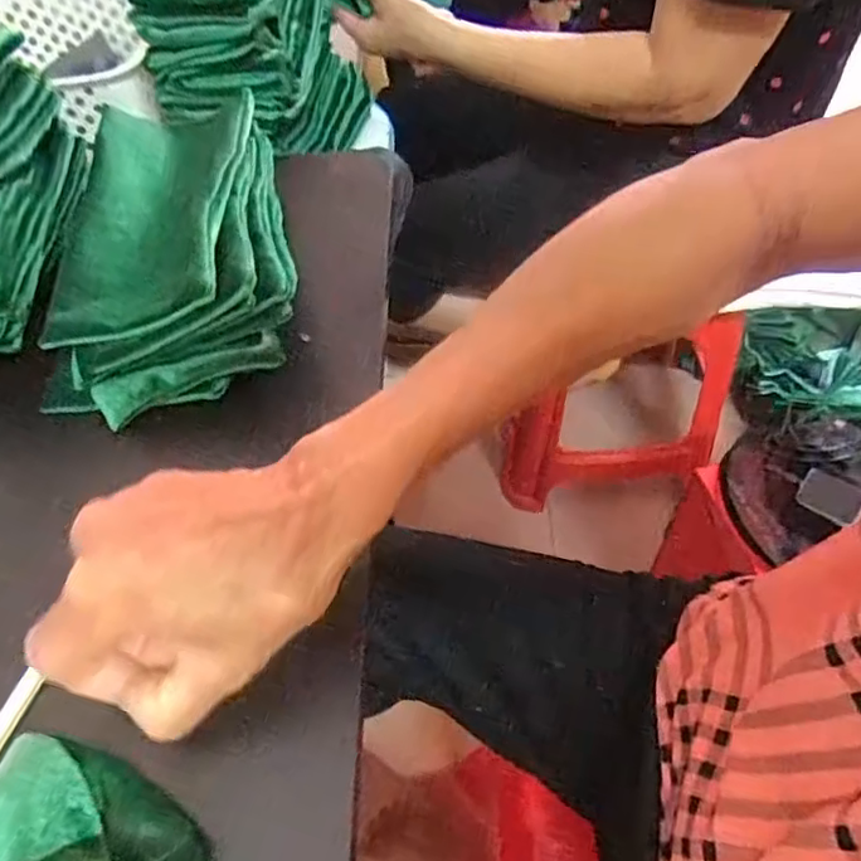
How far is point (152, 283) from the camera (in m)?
0.361
